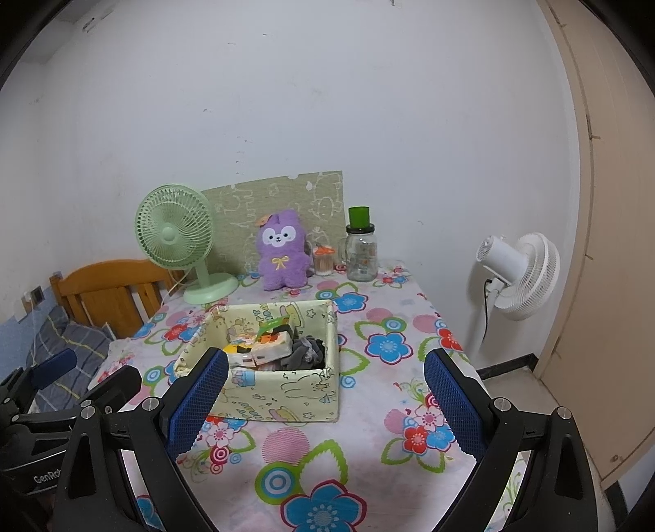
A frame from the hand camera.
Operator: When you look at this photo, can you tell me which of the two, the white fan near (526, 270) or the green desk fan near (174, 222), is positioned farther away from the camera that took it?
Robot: The white fan.
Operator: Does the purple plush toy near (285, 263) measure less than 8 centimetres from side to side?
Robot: No.
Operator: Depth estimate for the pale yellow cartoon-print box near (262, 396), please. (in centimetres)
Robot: About 25.6 centimetres.
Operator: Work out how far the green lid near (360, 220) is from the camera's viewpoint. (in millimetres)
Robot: About 588 millimetres.
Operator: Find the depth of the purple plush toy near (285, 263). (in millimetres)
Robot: About 629 millimetres.
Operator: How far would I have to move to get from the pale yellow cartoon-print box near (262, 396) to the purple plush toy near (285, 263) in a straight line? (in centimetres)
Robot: About 41.2 centimetres.
